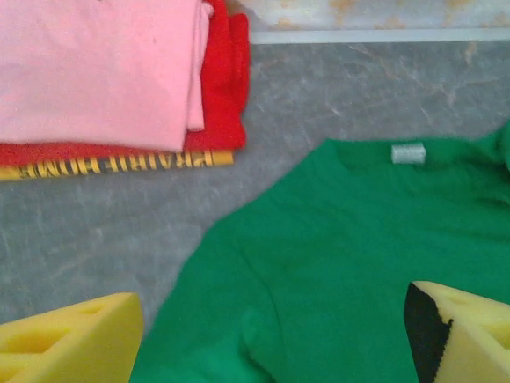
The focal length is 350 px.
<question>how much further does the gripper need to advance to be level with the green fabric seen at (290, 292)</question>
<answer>Around 168 millimeters forward.</answer>
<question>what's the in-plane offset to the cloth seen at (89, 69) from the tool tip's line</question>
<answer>It needs 190 millimeters left and 13 millimeters up.</answer>
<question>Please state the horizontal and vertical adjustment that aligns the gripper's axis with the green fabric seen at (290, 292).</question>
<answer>Shift 17 millimeters right and 165 millimeters down.</answer>
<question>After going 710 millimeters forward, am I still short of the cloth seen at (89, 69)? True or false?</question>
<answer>false</answer>
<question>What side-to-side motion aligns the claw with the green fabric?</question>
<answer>17 millimeters right, roughly.</answer>
